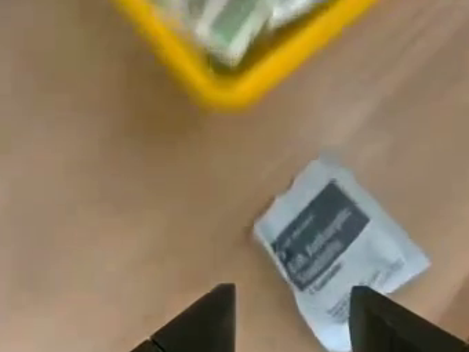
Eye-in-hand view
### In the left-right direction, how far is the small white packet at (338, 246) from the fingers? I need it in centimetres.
1.8cm to the right

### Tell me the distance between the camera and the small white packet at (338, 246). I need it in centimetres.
15.7cm

